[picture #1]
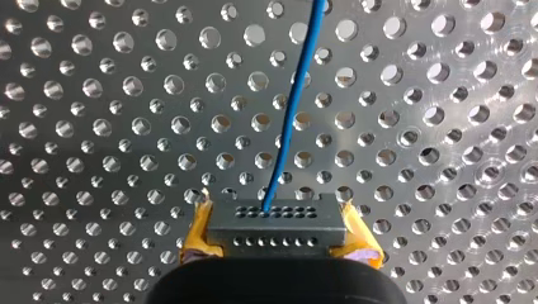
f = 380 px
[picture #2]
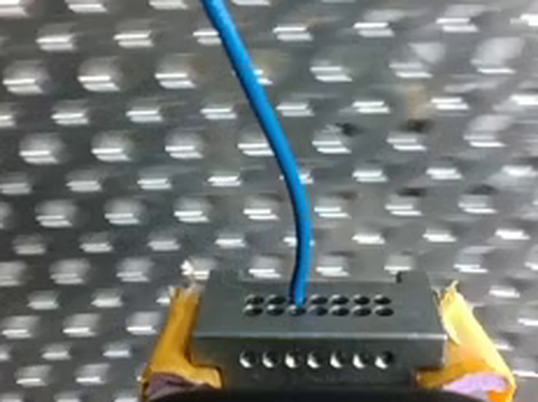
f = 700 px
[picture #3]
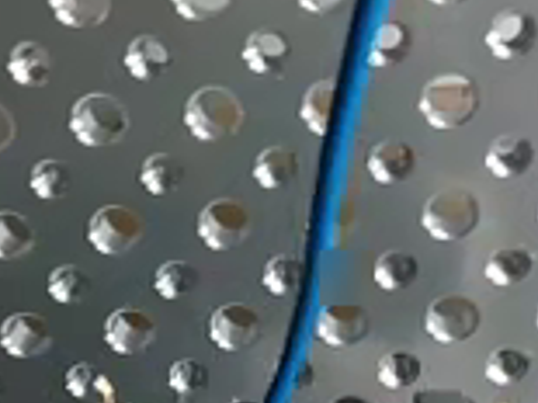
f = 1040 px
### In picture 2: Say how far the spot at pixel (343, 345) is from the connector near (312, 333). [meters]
0.005 meters

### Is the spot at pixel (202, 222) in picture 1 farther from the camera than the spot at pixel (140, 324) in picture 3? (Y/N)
N

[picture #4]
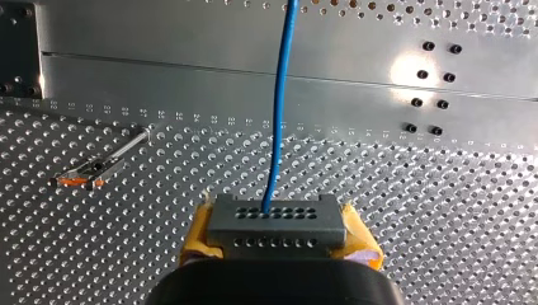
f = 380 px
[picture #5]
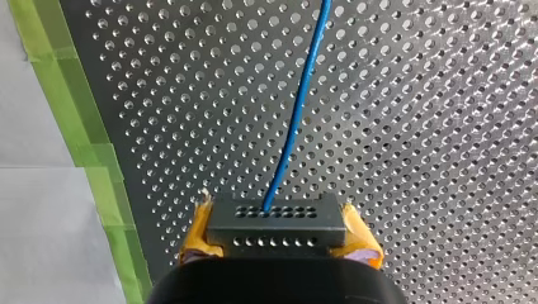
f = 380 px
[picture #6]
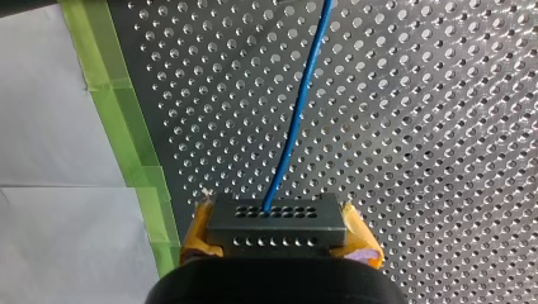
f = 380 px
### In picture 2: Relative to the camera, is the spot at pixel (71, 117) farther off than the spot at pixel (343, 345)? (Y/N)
Y

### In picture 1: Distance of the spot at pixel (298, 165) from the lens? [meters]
0.194 meters

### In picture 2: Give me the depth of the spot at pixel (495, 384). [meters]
0.112 meters

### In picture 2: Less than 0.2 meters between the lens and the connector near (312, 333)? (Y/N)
Y

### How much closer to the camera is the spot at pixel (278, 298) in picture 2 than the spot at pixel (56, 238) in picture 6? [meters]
0.398 meters

